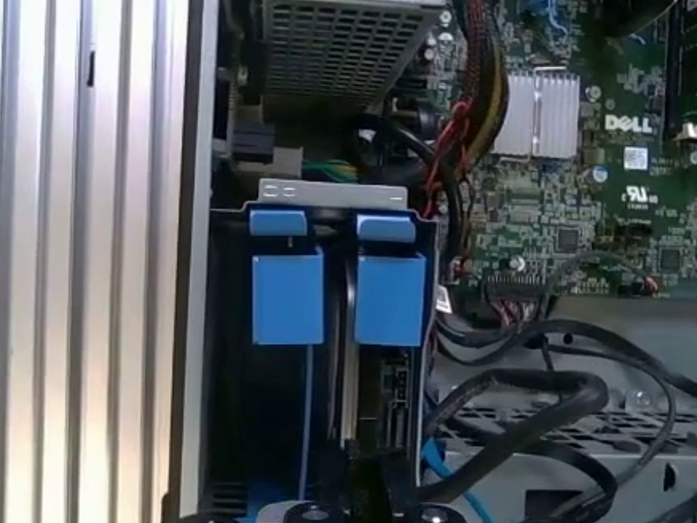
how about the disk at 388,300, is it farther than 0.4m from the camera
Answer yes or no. No
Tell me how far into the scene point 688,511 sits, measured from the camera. 25.1cm.
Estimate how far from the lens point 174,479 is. Estimated at 16.8cm.
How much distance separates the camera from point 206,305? Depth: 17.4cm.
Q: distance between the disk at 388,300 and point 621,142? Approximately 21.9cm.
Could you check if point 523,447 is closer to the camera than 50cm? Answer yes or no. Yes
